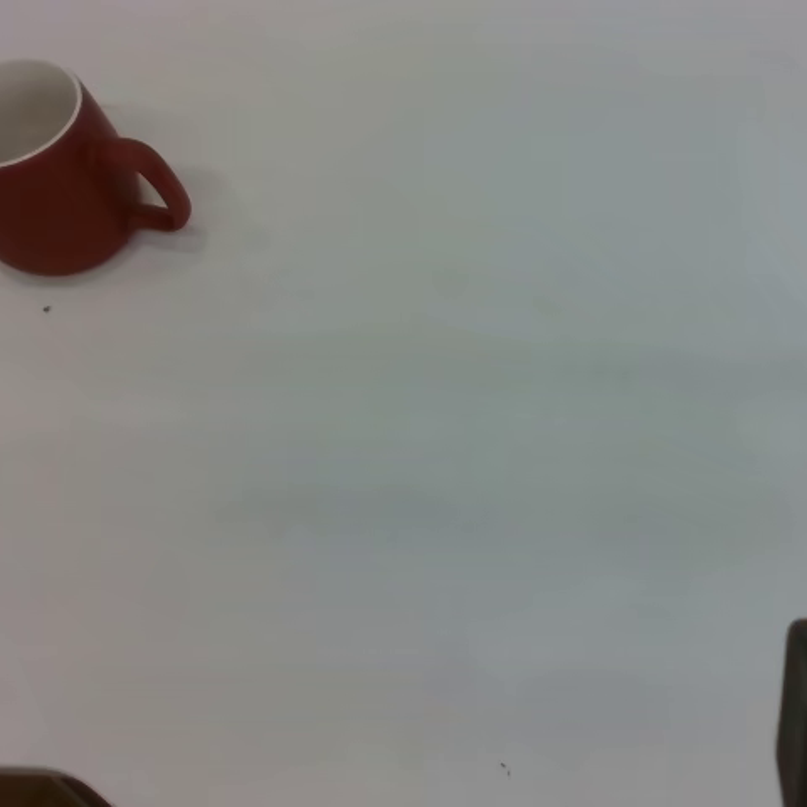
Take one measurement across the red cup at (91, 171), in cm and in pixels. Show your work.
True size: about 9.5 cm
Edge pixels: (91, 96), (91, 266)
Size in pixels = 266 - 96 = 170 px
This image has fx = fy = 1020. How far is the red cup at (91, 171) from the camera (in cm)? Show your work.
Distance from the camera = focal length * true size / size in pixels = 1020 * 9.5 / 170 = 57.0 cm
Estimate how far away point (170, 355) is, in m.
0.556
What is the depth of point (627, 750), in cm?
44.9
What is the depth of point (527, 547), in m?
0.497
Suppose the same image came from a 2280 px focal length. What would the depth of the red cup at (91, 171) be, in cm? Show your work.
Distance from the camera = focal length * true size / size in pixels = 2280 * 9.5 / 170 = 127.4 cm
